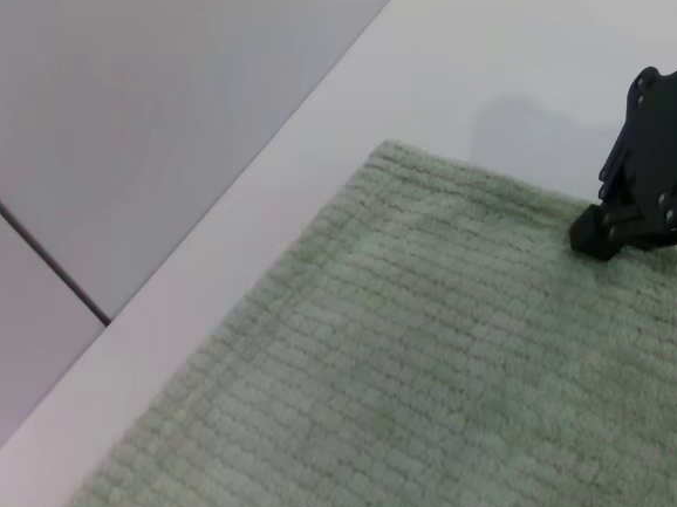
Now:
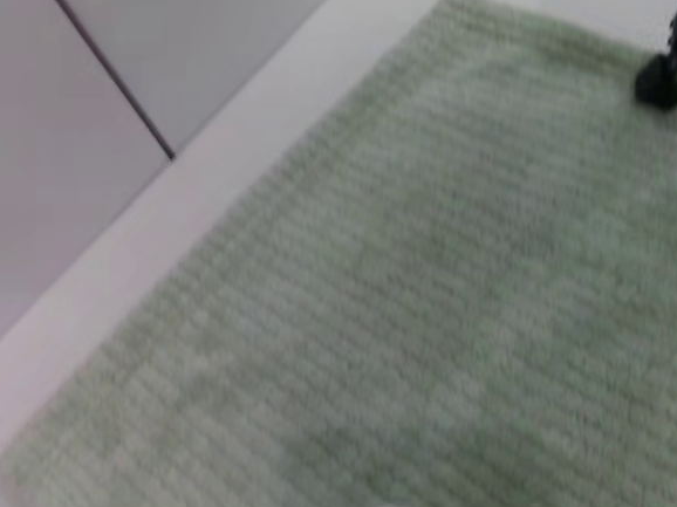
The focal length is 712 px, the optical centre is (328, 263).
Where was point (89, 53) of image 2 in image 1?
[9, 236]
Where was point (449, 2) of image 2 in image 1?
[381, 155]
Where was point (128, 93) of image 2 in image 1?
[53, 269]
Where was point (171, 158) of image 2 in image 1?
[105, 325]
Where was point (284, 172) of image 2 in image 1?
[223, 341]
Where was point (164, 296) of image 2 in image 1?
[95, 493]
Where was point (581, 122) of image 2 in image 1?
[523, 278]
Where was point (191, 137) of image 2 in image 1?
[127, 300]
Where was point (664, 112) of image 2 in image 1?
[604, 266]
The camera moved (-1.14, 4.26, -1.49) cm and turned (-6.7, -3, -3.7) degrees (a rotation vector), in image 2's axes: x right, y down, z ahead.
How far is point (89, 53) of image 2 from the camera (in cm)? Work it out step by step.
Match in image 1: (9, 236)
Lens distortion: small
Without the rotation = (9, 236) rotated by (6.7, 3, 3.7) degrees = (54, 134)
Parallax in y = 134 - 53 = 81 px
Pixels from centre = 134 - 263 = -129 px
Depth = (focal length * move down - pixels from centre * move ahead) / parallax = (712 * 4.26 - (-129) * (-1.49)) / 81 = (3033.12 - 192.21) / 81 = 2840.91 / 81 = 35.1 cm
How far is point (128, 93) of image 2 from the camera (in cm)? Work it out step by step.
Match in image 1: (53, 269)
Lens distortion: small
Without the rotation = (53, 269) rotated by (6.7, 3, 3.7) degrees = (96, 170)
Parallax in y = 170 - 93 = 77 px
Pixels from centre = 170 - 263 = -93 px
Depth = (focal length * move down - pixels from centre * move ahead) / parallax = (712 * 4.26 - (-93) * (-1.49)) / 77 = (3033.12 - 138.57) / 77 = 2894.55 / 77 = 37.6 cm
